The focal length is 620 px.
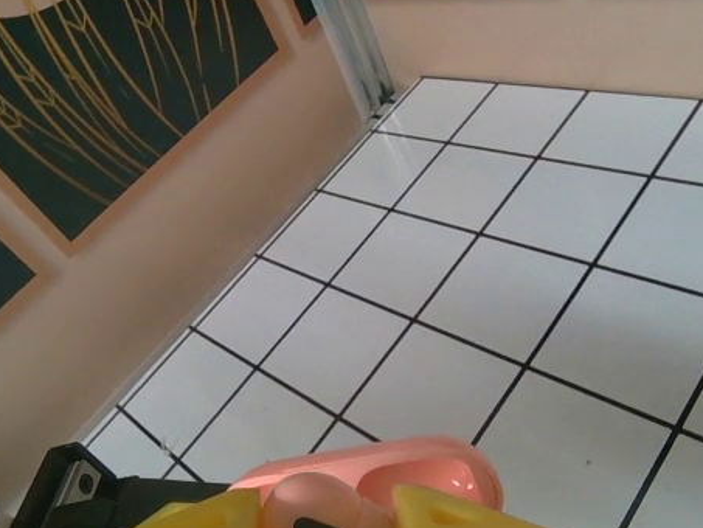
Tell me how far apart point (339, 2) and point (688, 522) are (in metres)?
0.601

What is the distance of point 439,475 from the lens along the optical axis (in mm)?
119

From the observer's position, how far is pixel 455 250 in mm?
533

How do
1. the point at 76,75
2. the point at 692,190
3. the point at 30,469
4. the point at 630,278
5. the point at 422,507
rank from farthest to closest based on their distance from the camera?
the point at 30,469 → the point at 76,75 → the point at 692,190 → the point at 630,278 → the point at 422,507

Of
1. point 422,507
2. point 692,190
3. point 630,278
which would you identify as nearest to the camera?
point 422,507

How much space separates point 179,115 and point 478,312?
1.170ft

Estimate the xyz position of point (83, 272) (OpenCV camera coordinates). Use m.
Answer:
(-0.260, 0.008, 0.578)

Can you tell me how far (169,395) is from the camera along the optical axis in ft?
1.766

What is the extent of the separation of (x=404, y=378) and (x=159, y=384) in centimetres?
23.7

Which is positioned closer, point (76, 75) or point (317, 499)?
point (317, 499)

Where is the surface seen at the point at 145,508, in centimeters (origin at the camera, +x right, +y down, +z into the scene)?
(-5.3, 6.3, 15.1)

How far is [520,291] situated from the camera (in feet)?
1.574

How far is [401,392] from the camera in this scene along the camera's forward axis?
45.6 centimetres

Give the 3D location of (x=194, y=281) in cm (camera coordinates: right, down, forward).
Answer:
(-17.3, 2.0, 66.6)

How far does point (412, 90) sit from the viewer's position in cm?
73.0

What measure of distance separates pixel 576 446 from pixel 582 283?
13.1 cm

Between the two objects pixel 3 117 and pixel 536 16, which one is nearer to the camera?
pixel 3 117

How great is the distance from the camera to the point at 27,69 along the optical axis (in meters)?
0.502

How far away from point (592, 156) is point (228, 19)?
0.376 m

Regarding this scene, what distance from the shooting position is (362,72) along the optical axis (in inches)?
30.01

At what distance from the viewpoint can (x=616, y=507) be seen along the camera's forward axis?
1.154 ft

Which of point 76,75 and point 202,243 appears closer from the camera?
point 76,75

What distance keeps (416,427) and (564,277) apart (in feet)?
0.531
